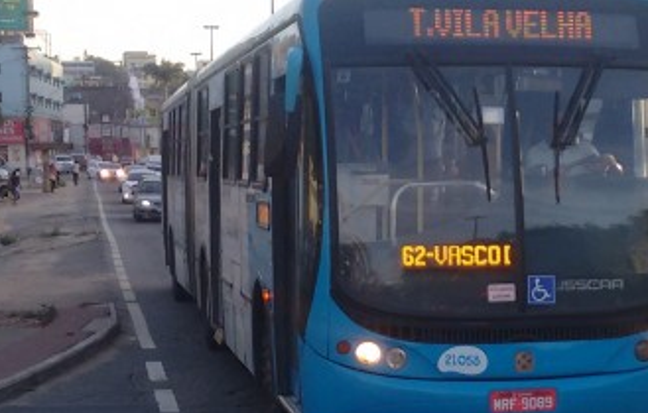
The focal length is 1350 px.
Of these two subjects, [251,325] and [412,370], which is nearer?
[412,370]

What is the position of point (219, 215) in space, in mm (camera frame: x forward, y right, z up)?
(13156, -1011, -87)

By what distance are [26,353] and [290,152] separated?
289 inches

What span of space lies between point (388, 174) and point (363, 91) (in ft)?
1.80

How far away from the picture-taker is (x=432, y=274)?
8101mm

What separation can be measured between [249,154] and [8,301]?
1101cm

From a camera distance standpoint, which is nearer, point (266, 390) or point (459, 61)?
point (459, 61)

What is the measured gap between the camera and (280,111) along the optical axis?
28.6 ft

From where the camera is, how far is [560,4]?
8615mm

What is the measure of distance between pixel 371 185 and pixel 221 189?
486cm

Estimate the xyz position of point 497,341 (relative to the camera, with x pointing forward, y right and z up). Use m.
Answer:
(8.09, 1.05, -0.82)

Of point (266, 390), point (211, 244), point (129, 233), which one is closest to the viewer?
point (266, 390)

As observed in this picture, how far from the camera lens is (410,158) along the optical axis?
815cm

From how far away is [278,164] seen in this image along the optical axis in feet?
27.8

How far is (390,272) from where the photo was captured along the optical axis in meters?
8.12

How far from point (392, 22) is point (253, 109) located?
2.70m

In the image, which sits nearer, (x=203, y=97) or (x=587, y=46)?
(x=587, y=46)

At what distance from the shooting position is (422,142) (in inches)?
322

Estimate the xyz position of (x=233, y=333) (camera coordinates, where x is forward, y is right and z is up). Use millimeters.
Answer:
(12264, -821, -1154)

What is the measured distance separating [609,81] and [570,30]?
16.3 inches

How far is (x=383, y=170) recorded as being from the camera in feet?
26.8

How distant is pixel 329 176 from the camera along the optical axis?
26.8 ft

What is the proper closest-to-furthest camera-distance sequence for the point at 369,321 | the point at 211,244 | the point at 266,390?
1. the point at 369,321
2. the point at 266,390
3. the point at 211,244
